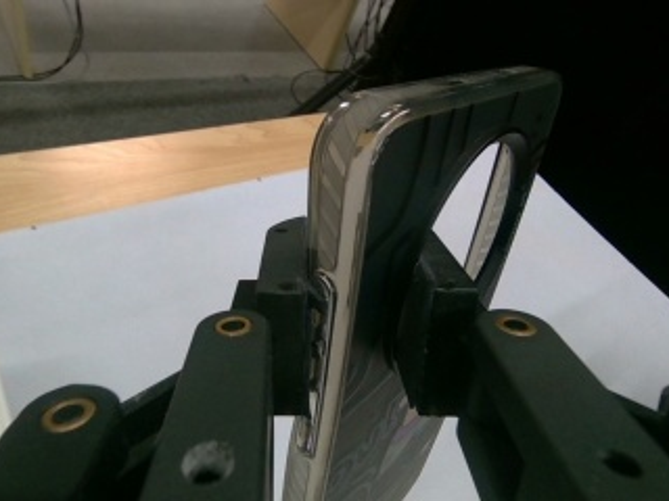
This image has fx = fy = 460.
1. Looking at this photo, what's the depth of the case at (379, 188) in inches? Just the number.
2.9
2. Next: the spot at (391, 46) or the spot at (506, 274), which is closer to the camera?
spot at (506, 274)
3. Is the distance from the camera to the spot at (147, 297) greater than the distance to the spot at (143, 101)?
no
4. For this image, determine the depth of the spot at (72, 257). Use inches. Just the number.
12.8
